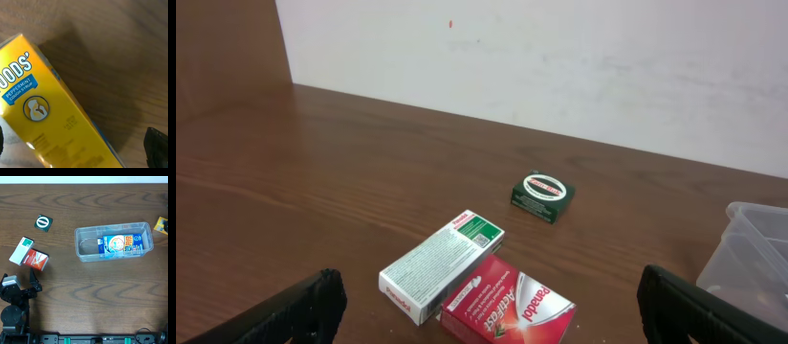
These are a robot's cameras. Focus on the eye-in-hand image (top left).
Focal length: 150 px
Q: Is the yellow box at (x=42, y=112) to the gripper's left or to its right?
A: Left.
